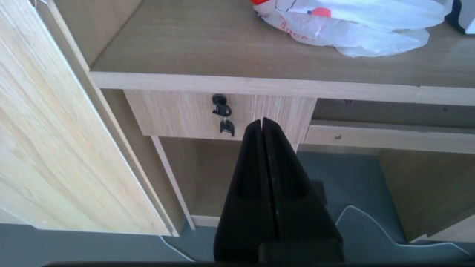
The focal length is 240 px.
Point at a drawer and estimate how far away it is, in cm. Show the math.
Pixel: (174, 113)
Endpoints: (133, 112), (310, 120)
Size in the image = √((310 − 133)² + (120 − 112)²) = 177 px
Real size ≈ 29.1 cm
Depth = focal length × real size / size in the image = 240 × 29.1 / 177 = 39.5 cm
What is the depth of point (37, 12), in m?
0.261
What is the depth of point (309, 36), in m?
0.344
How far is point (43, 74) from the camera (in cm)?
31.9
